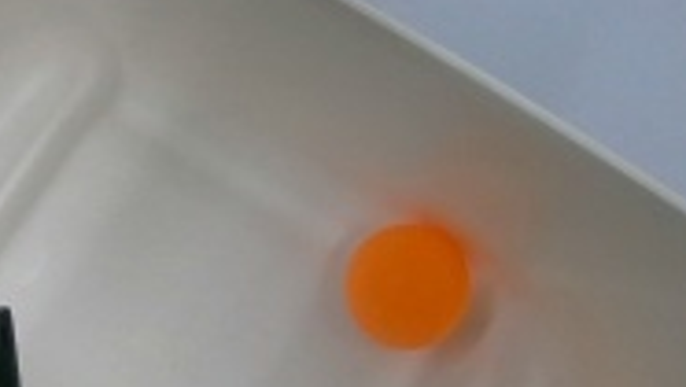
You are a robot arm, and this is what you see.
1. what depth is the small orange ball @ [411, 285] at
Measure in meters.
It's 0.251 meters away.
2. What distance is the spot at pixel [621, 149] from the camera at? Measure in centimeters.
I'd estimate 29.1 centimeters.
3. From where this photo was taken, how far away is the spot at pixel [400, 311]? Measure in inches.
Maybe 9.9 inches.
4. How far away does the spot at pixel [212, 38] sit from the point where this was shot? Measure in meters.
Approximately 0.226 meters.
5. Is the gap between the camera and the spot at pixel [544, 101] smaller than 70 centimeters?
Yep
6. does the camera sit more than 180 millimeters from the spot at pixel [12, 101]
Yep
